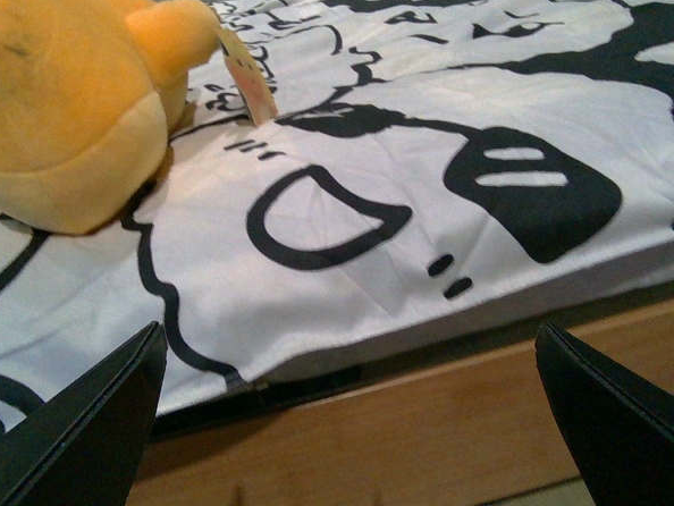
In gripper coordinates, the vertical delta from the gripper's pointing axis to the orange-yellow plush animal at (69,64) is 1.5 in up.
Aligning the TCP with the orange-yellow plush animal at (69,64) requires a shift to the left.
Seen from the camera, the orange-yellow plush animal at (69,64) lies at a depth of 7.7 in.
